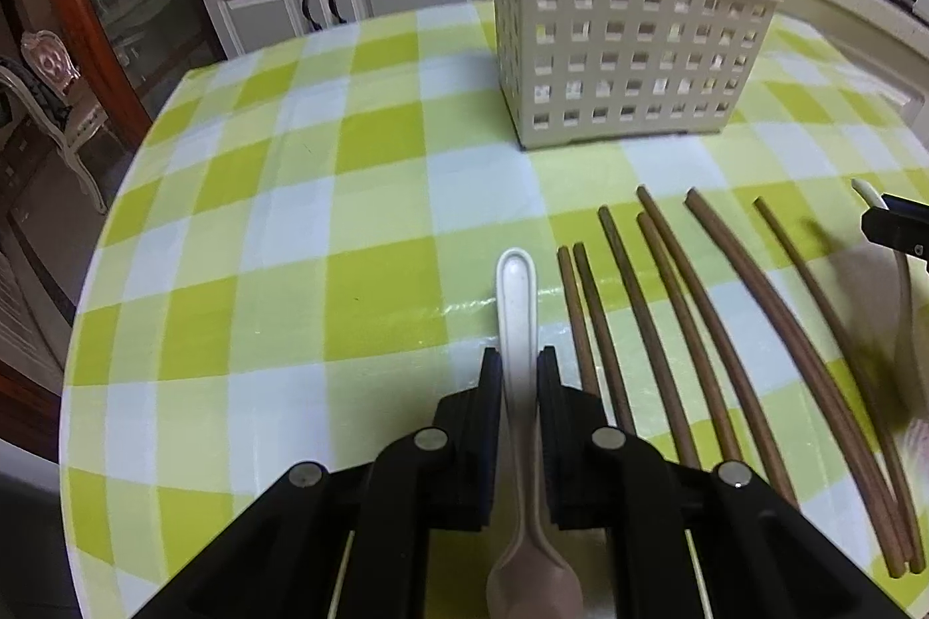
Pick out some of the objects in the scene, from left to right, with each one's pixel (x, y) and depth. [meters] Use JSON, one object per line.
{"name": "brown wooden chopstick", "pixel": [589, 383], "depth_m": 0.158}
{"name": "brown wooden chopstick", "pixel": [621, 408], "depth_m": 0.152}
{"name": "brown wooden chopstick", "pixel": [680, 430], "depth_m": 0.147}
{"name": "brown wooden chopstick", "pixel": [728, 443], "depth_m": 0.142}

